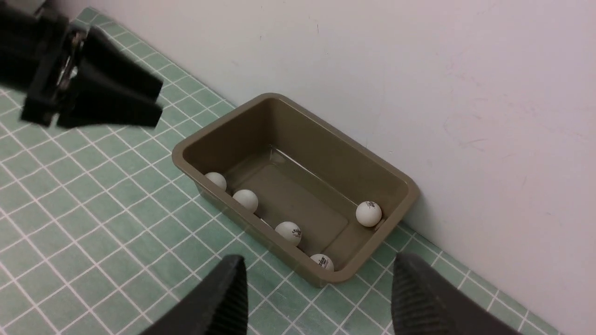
How far apart are pixel 510,167 and pixel 536,197 in real space, point to point?
A: 2 cm B: 9 cm C: 5 cm D: 1 cm
Answer: C
How far apart are pixel 262,231 and pixel 440,211 in real space, point to point?
A: 28 cm B: 45 cm
Answer: A
How far apart are pixel 269,146 and pixel 132,161 in real space, point to point?
A: 64 cm B: 32 cm C: 23 cm D: 46 cm
Answer: C
